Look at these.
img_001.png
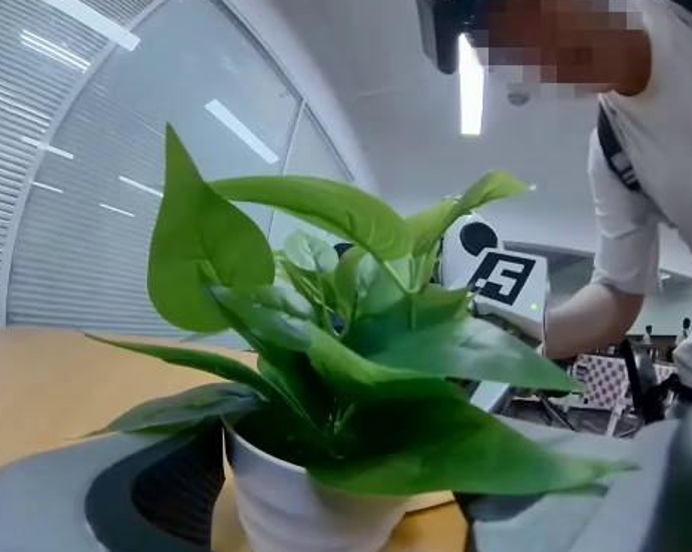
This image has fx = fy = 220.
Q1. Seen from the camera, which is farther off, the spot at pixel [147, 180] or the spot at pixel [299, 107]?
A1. The farther one is the spot at pixel [299, 107].

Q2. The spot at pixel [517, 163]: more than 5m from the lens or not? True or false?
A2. False

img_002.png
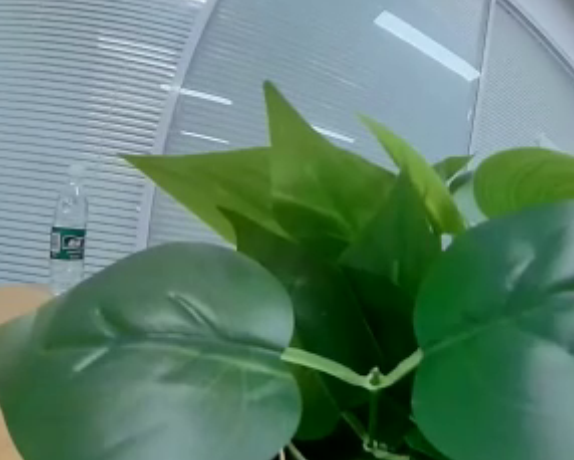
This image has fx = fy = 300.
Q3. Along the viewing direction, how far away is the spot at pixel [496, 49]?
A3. It's 1.17m away.

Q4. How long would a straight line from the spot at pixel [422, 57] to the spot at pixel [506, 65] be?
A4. About 0.57m.

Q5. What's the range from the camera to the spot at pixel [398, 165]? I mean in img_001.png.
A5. It's 3.11m away.

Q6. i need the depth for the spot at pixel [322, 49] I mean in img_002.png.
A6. Roughly 1.00m from the viewpoint.

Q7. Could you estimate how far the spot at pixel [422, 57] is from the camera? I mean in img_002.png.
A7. I'd say 1.08m.

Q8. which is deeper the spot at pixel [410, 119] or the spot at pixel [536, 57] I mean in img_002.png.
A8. The spot at pixel [536, 57], by depth.

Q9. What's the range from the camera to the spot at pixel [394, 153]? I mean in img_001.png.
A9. The spot at pixel [394, 153] sits about 2.96m away.

